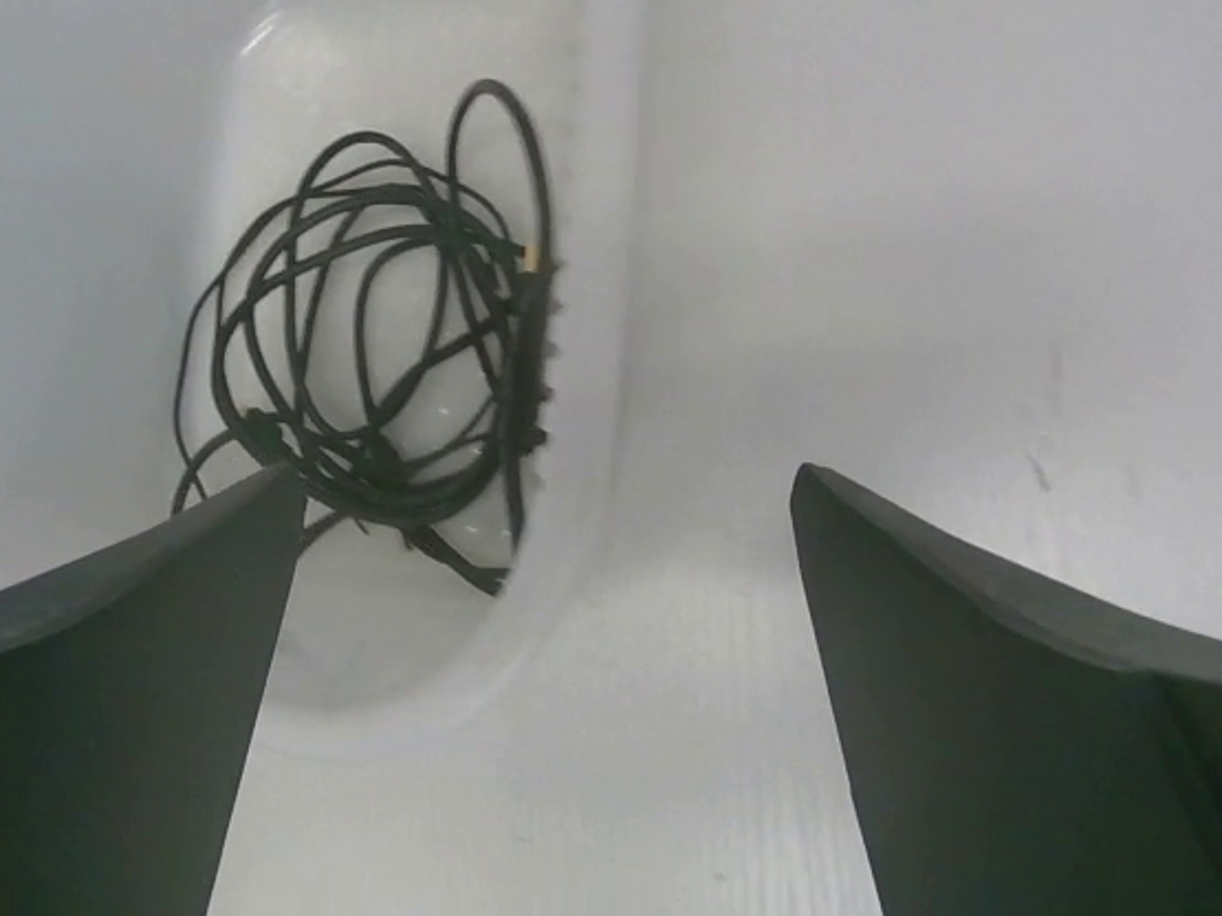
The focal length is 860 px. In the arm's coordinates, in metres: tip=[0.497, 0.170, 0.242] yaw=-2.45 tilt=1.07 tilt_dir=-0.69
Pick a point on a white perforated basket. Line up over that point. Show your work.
White perforated basket: pixel (128, 45)
Where the gripper would land: (718, 521)
Error right in the picture ≈ -0.251 m
Error up in the picture ≈ 0.218 m
Picture right, in the arm's axes = (cos(yaw), sin(yaw)) = (cos(-2.45), sin(-2.45)) = (-0.770, -0.638)
Picture up, in the arm's axes = (-sin(yaw), cos(yaw)) = (0.638, -0.770)
Move = error right × picture right + error up × picture up = -0.251 × (-0.770, -0.638) + 0.218 × (0.638, -0.770) = (0.332, -0.008) m
Goal = tip + move = (0.497, 0.170) + (0.332, -0.008) = (0.829, 0.162) m
Length of the move = √(0.332² + (-0.008)²) = 0.332 m
Lined up before moving (within 0.02 m)? 0.332 ≥ 0.02, so no
